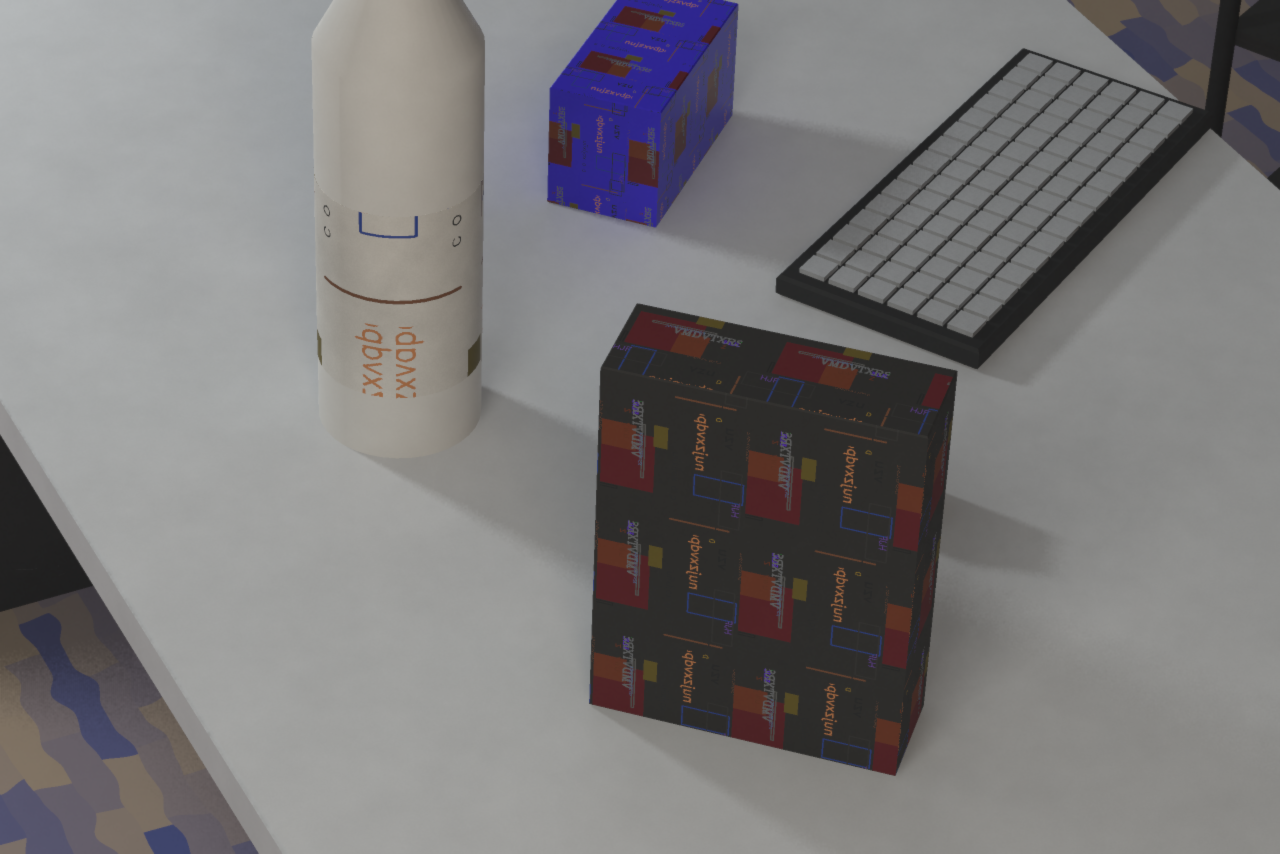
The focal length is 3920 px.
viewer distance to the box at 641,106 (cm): 223
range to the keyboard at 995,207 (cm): 227
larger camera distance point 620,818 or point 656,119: point 656,119
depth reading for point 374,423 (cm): 208
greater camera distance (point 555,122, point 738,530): point 555,122
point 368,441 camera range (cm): 209
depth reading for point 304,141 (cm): 233
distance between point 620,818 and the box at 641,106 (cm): 51
